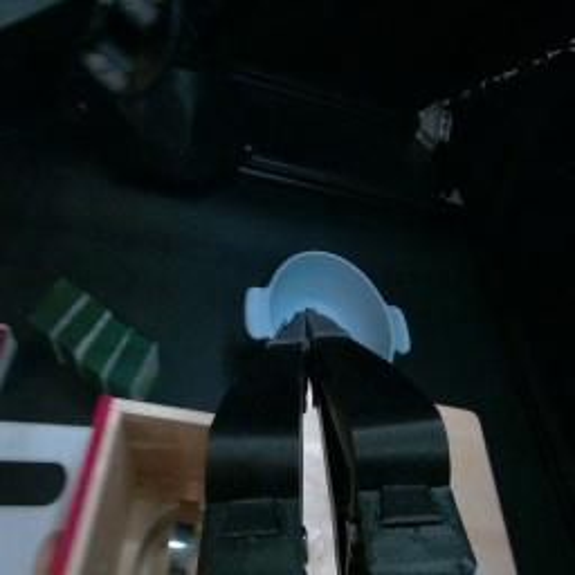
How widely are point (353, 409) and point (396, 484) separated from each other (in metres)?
0.014

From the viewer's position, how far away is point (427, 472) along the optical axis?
0.071 meters

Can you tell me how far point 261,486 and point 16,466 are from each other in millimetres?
287

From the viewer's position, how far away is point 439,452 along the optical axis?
0.071 m

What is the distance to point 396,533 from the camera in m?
0.066

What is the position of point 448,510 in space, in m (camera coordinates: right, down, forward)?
(0.032, 0.033, 0.068)

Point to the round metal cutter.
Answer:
(167, 542)

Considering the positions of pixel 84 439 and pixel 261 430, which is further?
pixel 84 439

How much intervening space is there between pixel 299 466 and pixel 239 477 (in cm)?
1.2

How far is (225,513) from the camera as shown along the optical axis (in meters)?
0.070

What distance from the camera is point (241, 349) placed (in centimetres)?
35.6

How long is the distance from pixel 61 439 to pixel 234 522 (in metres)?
0.276

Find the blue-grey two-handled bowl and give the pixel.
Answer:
(349,288)

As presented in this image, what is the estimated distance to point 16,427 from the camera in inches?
10.88

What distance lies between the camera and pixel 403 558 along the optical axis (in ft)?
0.207

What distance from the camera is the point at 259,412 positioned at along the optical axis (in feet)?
0.257

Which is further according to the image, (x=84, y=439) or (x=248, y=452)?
(x=84, y=439)

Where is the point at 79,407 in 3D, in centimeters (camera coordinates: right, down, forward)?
(-17.4, 7.6, 29.4)

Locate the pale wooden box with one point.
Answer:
(484, 484)
